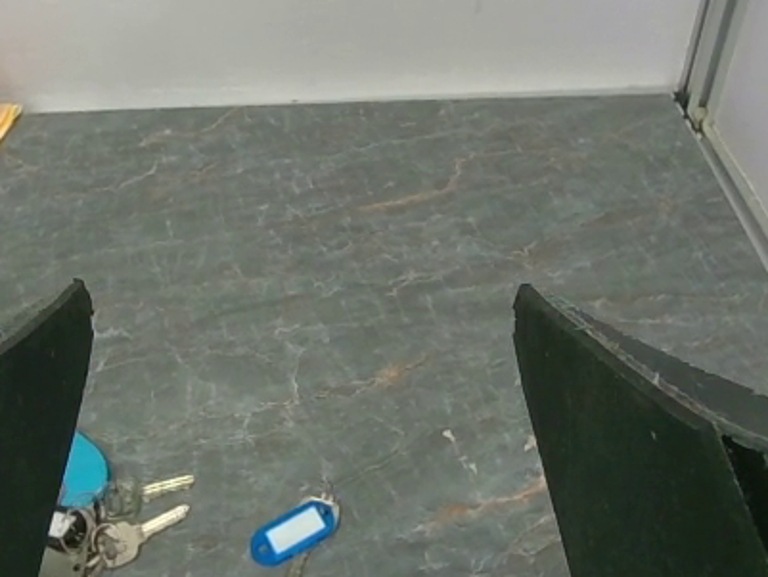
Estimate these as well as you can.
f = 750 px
In standard image pixel coordinates, would the check x(the blue-tagged key seen at x=303, y=526) < x(the blue tag seen at x=87, y=476) pass? -> No.
Is the list [the blue-tagged key seen at x=303, y=526, the blue tag seen at x=87, y=476] already sorted by image x from smallest to largest, with x growing rightward? -> No.
